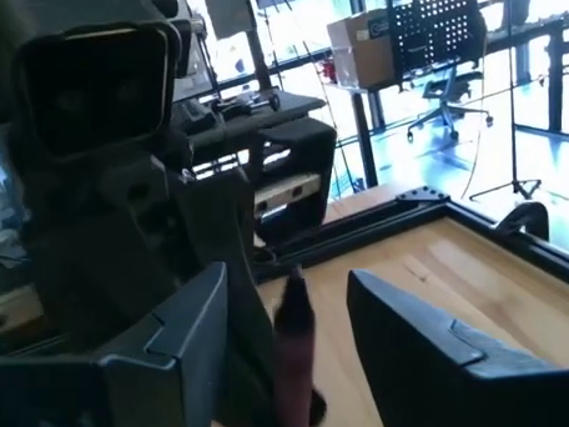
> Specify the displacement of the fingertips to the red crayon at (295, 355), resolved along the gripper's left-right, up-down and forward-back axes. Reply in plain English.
The displacement from the fingertips to the red crayon at (295, 355) in the end-effector frame is 0.3 centimetres left, 0.5 centimetres down and 2.4 centimetres back.
